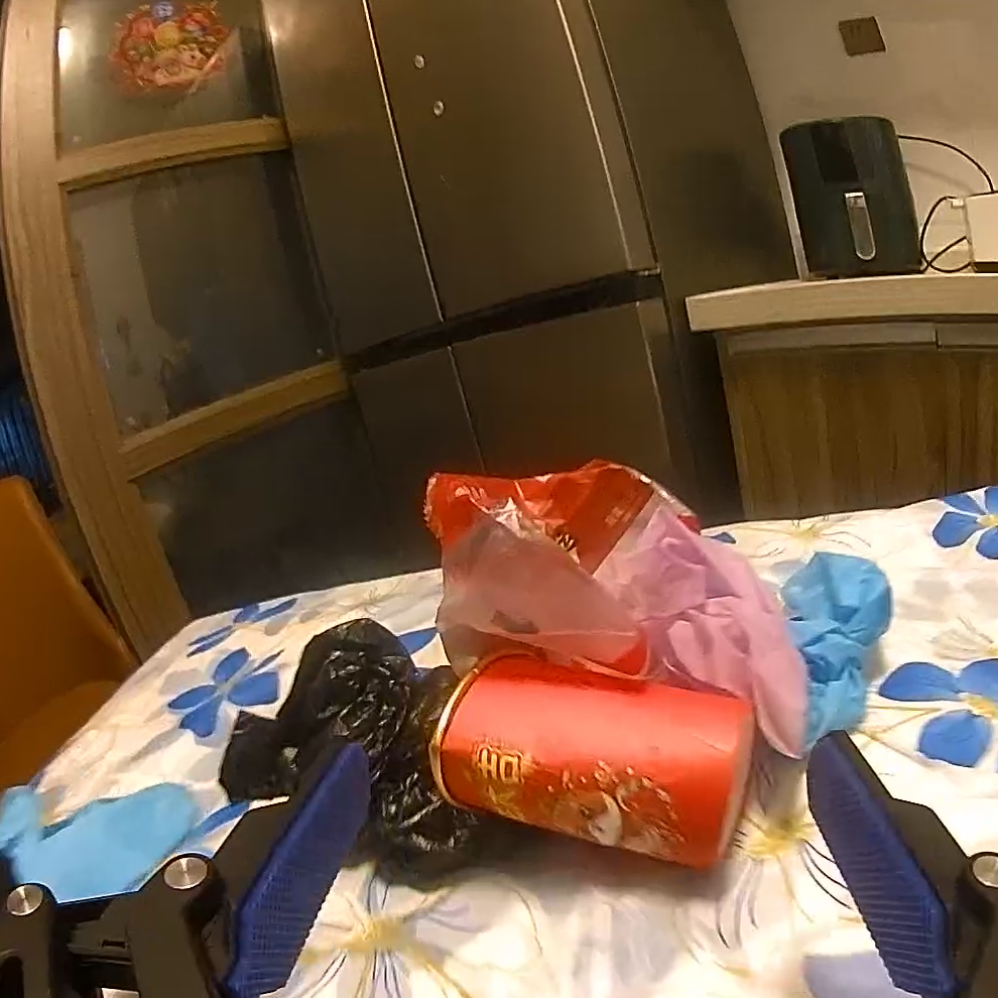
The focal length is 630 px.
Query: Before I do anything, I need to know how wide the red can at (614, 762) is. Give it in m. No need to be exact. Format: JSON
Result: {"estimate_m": 0.05}
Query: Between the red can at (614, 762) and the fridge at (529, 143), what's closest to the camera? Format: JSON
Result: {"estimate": "red can"}
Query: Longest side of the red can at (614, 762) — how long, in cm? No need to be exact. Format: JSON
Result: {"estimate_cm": 9}
